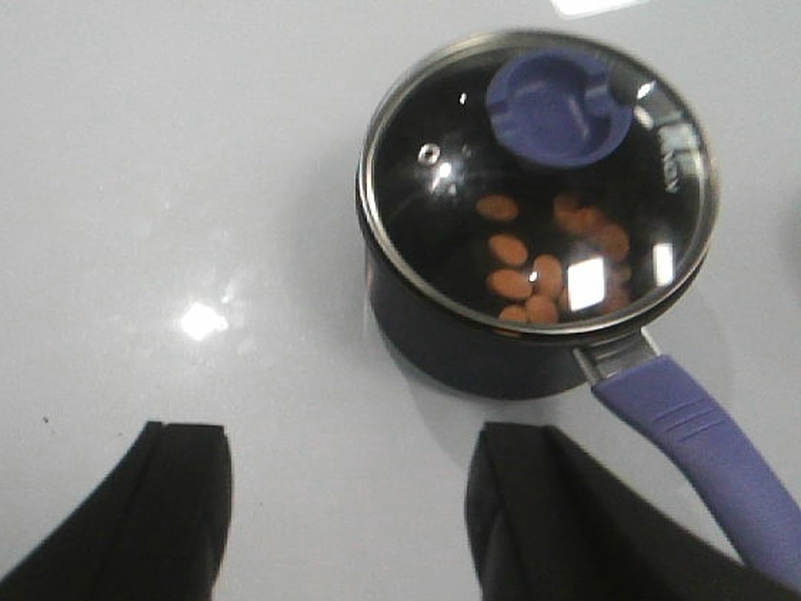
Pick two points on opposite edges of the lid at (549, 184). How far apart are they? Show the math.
True size ≈ 17.0 cm
Endpoints: (360, 184), (714, 184)
Size in the image = 714 - 360 = 354 px
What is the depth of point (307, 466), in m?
0.377
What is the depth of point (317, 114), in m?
0.495
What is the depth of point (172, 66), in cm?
52.0
